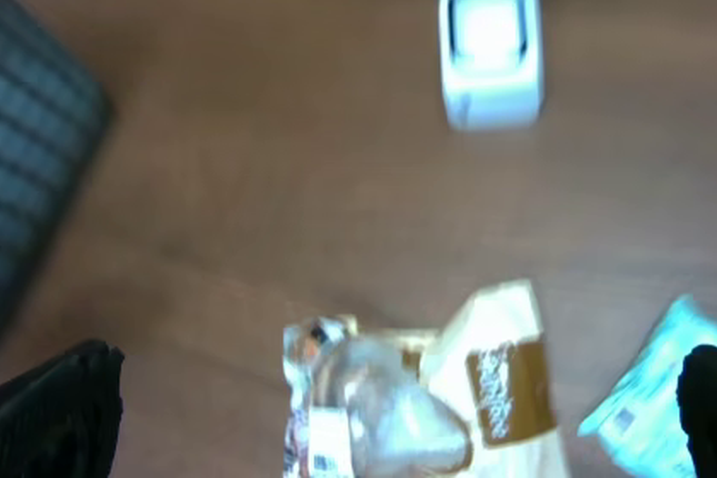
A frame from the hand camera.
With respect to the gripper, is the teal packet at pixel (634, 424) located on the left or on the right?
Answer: right
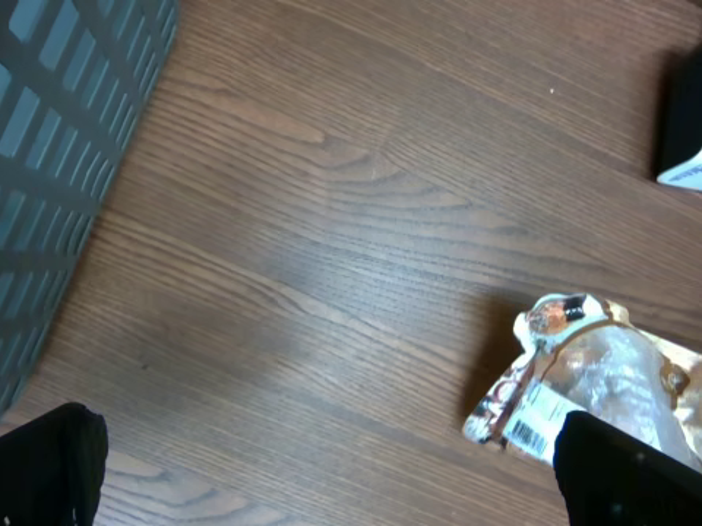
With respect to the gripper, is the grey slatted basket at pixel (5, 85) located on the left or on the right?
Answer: left
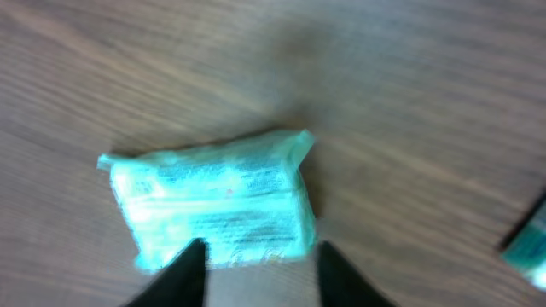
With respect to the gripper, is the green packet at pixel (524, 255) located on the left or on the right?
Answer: right
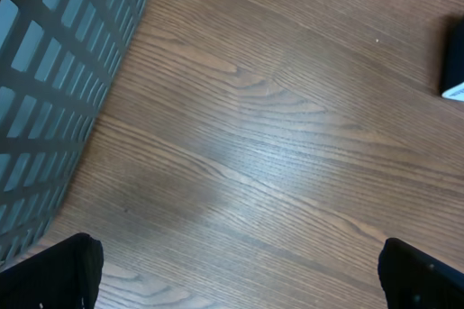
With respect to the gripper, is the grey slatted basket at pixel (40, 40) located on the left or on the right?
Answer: left
